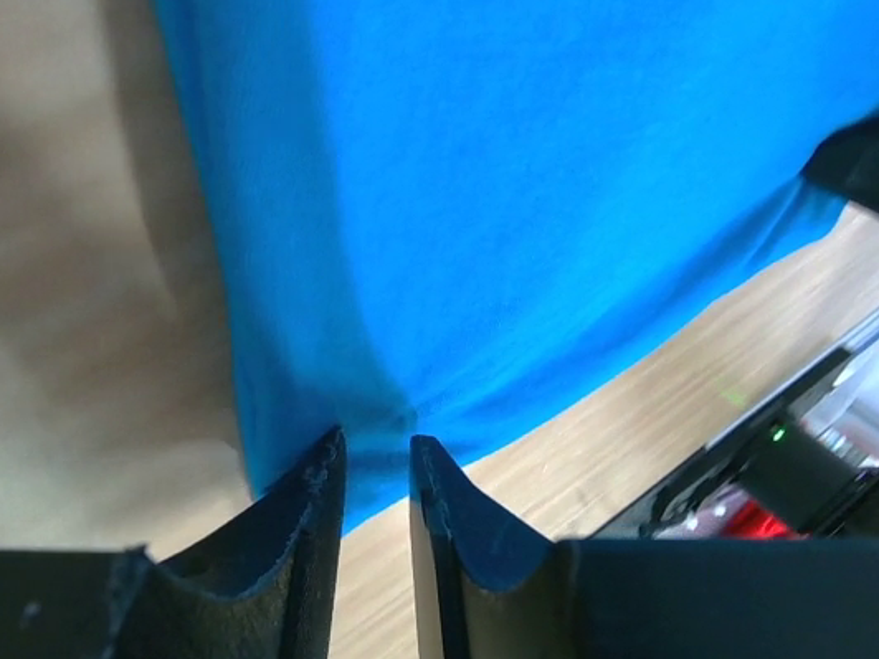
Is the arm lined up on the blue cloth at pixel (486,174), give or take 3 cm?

No.

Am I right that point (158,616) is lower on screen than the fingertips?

Yes.

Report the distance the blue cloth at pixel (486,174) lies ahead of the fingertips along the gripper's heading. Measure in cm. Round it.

2 cm.

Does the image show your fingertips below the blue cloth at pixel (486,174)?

Yes.

